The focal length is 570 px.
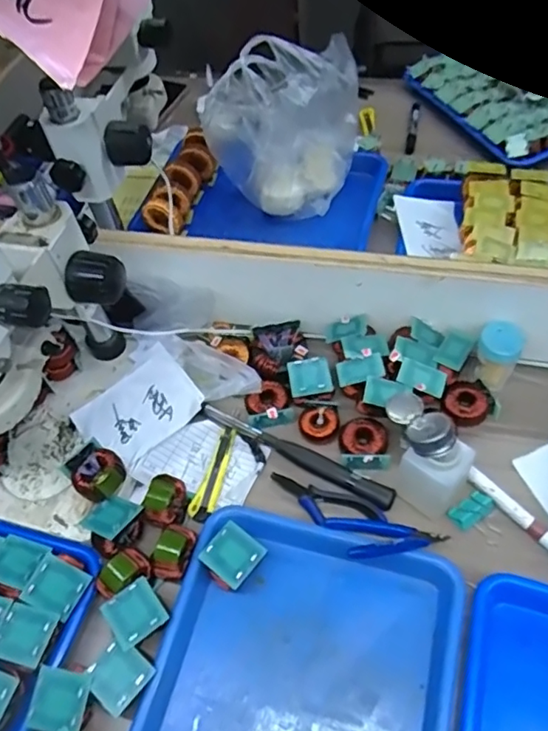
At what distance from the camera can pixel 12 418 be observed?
48.1 cm

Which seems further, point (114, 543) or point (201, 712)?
point (114, 543)

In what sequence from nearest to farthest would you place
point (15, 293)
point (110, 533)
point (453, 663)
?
point (15, 293)
point (453, 663)
point (110, 533)

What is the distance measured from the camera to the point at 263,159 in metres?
0.75

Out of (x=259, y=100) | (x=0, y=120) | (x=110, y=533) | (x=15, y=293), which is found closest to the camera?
(x=15, y=293)

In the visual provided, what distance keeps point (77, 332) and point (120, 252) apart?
0.369 feet

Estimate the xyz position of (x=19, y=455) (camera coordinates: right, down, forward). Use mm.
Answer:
(-280, 100, 622)

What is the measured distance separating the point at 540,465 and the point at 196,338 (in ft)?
1.39

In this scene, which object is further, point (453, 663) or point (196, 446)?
point (196, 446)

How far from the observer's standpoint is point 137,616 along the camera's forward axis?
0.50 meters

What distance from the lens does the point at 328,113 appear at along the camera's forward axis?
2.531 ft

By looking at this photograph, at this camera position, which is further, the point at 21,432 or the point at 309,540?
the point at 21,432

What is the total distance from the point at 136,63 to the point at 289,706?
0.71 meters

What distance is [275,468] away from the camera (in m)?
0.62

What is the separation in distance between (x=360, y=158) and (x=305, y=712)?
719 millimetres

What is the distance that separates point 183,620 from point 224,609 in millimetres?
40

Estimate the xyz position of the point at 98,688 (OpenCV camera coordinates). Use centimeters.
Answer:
(-14.5, 26.8, 46.9)

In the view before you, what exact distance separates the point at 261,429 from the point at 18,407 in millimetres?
259

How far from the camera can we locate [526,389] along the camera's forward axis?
679mm

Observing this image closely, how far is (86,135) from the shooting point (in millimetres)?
641

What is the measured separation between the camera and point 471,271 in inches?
23.44

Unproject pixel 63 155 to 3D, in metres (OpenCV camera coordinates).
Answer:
(-0.239, -0.238, 0.641)

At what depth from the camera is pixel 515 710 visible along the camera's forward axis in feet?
1.51
